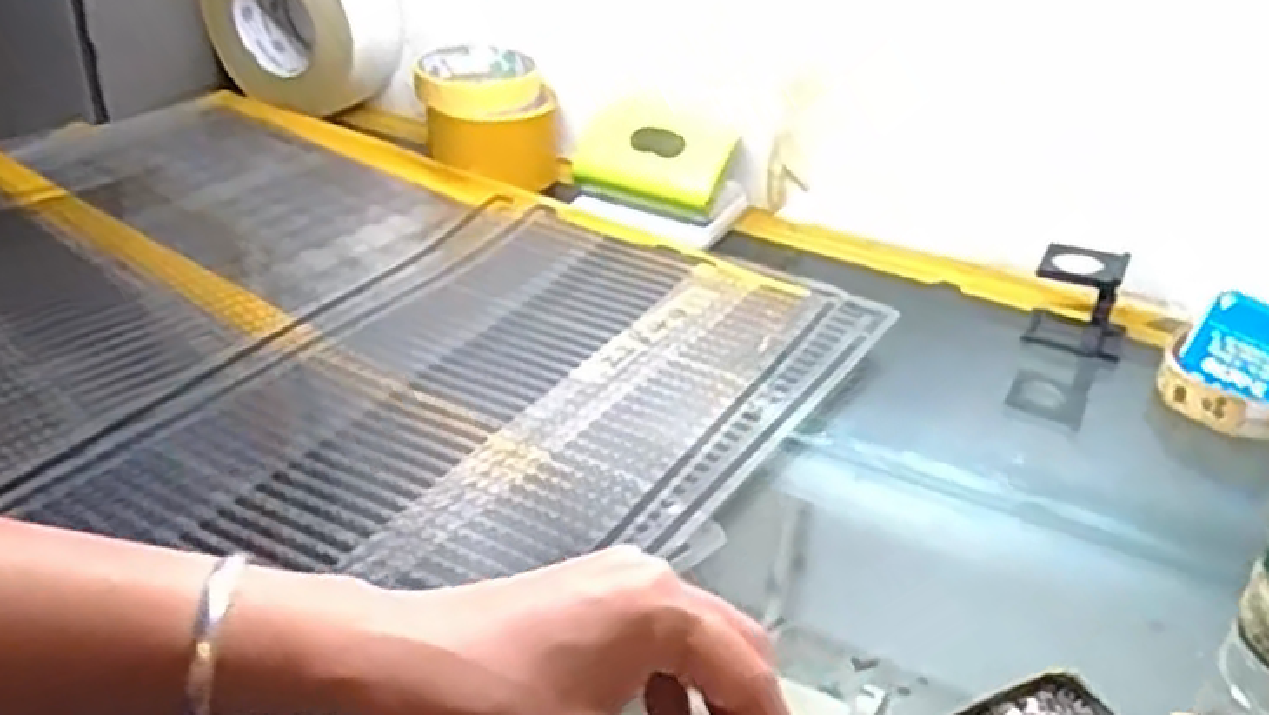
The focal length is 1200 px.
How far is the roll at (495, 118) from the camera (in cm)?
83.7
